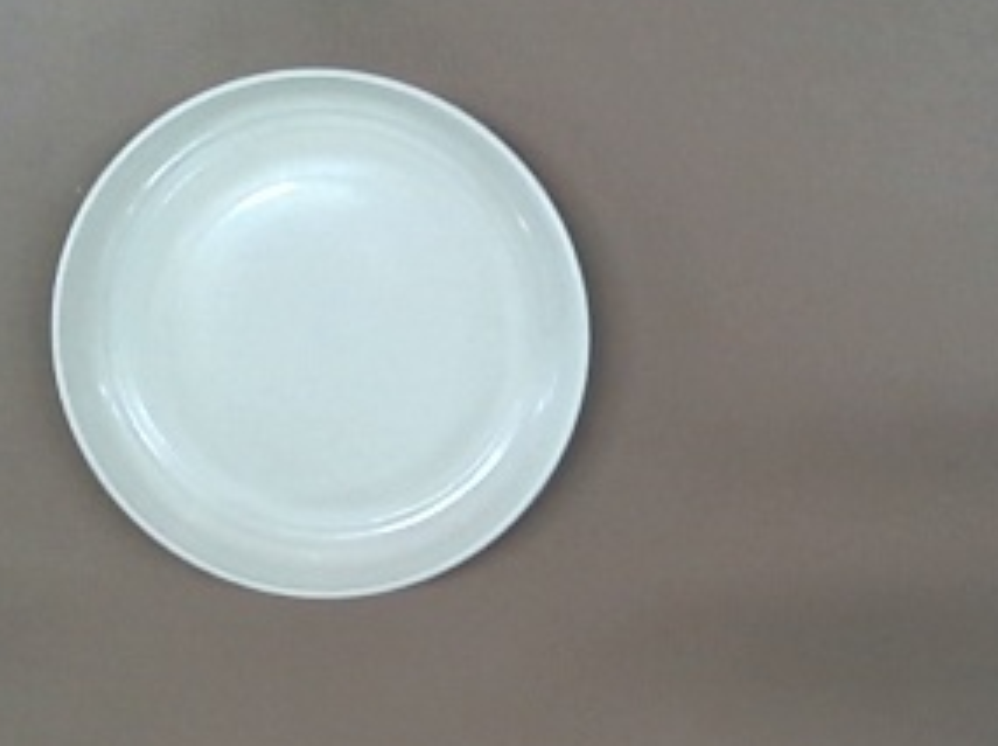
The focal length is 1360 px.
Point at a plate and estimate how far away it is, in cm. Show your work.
Position in the image: (320, 302)
Edges: (54, 334), (586, 334)
Span in pixels = 586 − 54 = 532 px
Actual span ≈ 19.7 cm
Distance from the camera = focal length × actual span / span in pixels = 1360 × 19.7 / 532 = 50.4 cm
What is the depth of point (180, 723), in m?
0.558
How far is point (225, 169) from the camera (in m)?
0.507
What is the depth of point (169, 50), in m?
0.505
